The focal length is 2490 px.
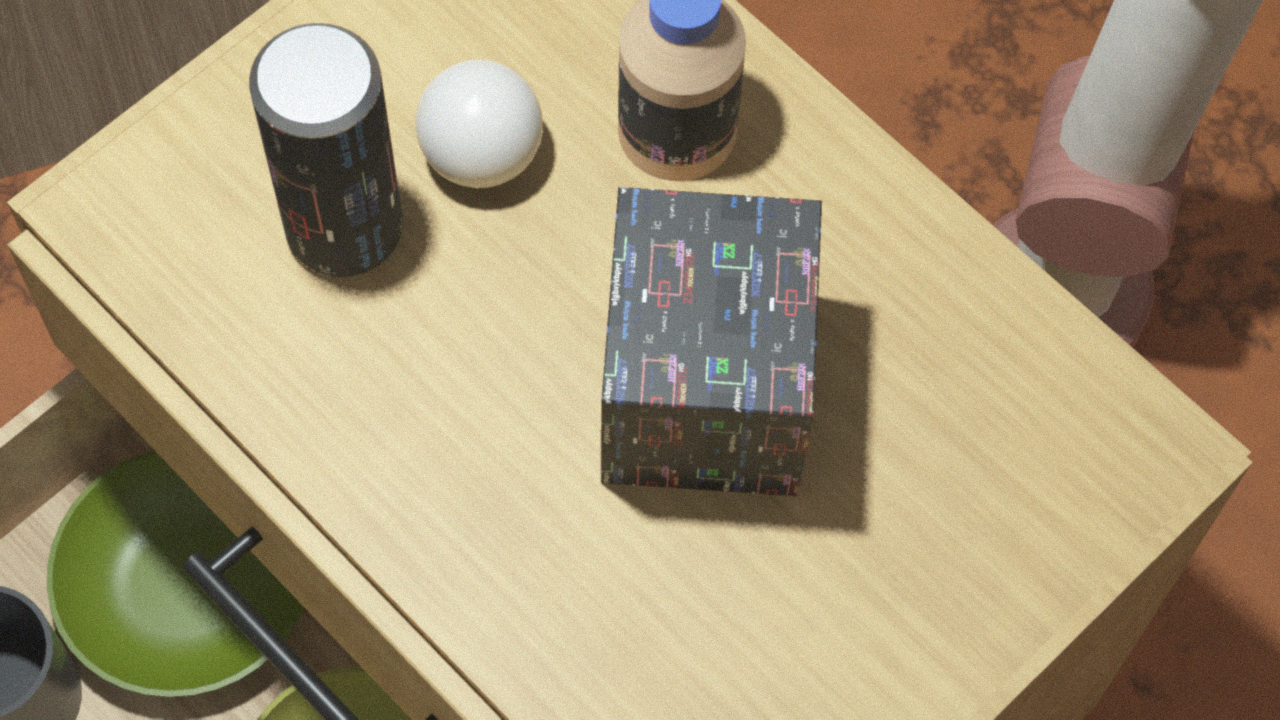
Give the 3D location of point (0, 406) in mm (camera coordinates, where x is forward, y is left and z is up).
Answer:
(1477, 380, -28)

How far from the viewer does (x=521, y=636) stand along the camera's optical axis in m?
1.040

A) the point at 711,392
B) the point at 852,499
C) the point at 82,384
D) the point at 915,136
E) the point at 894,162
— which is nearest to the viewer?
the point at 711,392

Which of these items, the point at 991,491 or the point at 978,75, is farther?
the point at 978,75

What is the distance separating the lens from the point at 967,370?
1.094 metres

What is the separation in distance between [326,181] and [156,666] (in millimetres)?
356

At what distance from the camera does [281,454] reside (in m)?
1.072

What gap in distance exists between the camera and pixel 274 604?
1.282 m

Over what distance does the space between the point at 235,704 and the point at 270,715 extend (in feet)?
0.151

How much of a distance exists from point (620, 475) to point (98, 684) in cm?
36.3

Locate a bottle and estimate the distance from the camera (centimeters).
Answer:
(679,86), 105.8 centimeters

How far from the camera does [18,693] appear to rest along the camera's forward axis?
4.156 ft

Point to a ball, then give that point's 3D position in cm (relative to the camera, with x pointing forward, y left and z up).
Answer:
(479, 123), at (108.0, 7.0, 10.3)

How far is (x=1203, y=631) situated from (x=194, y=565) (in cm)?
61.7

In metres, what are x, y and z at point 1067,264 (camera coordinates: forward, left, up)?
(1.375, -0.236, 0.053)

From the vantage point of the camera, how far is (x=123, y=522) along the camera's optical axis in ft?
4.266

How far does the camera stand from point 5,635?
1.275m

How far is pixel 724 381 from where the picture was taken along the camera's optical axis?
99.2cm

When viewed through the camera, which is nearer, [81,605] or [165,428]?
[165,428]
